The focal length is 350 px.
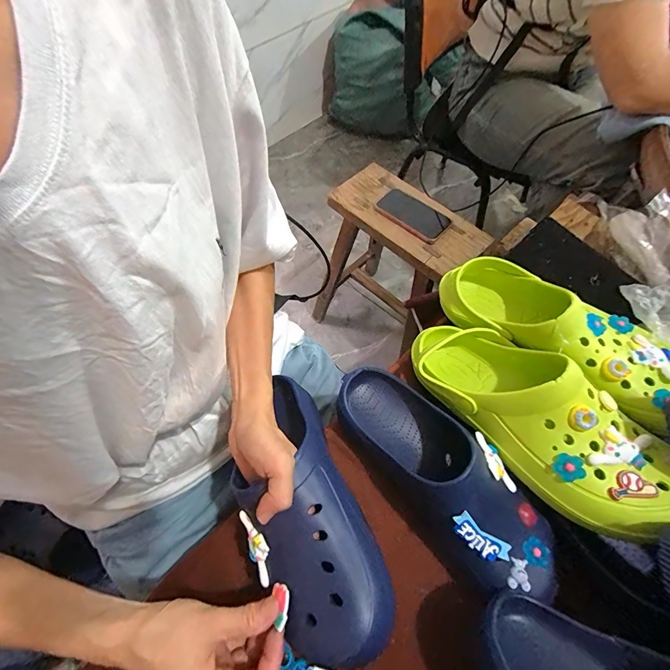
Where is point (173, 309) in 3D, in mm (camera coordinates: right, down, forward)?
(-118, -19, 257)

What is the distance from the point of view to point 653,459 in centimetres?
32.1

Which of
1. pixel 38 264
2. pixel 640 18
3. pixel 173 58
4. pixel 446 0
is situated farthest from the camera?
pixel 446 0

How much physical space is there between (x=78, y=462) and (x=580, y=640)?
1.379 feet

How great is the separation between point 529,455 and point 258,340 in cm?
29.2

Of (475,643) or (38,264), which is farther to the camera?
(475,643)

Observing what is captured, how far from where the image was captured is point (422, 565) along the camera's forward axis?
1.218 ft

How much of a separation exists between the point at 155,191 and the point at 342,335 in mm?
1037

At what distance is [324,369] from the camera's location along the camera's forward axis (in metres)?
0.577

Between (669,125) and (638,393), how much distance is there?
0.521m

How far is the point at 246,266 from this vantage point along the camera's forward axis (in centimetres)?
36.7

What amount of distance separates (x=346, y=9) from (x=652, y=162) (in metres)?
1.545

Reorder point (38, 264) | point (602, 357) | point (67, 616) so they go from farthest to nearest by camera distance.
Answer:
point (602, 357) > point (67, 616) > point (38, 264)

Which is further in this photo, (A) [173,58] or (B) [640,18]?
(B) [640,18]

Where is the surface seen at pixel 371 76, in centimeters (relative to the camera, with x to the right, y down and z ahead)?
(16.9, -119.8, 163.5)

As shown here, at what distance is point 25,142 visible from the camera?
15.0cm

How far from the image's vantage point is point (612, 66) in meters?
0.624

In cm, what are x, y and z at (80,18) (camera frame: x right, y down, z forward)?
(-11.5, -14.3, 15.9)

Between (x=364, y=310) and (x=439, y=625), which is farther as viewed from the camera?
(x=364, y=310)

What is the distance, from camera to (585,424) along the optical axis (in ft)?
1.060

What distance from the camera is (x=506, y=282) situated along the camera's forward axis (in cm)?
48.0

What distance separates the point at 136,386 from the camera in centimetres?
27.4

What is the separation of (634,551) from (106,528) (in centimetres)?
61.5
